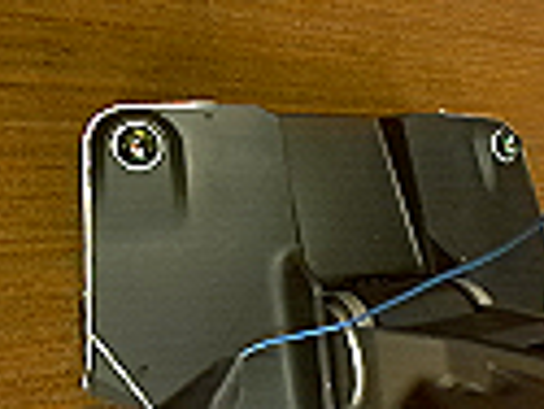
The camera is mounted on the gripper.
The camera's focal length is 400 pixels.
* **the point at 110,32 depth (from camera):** 0.75 meters.
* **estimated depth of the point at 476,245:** 0.56 meters.
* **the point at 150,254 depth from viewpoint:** 0.43 meters.
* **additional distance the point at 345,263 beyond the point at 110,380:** 0.12 meters.
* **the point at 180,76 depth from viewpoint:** 0.75 meters.
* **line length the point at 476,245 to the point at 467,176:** 0.11 meters.
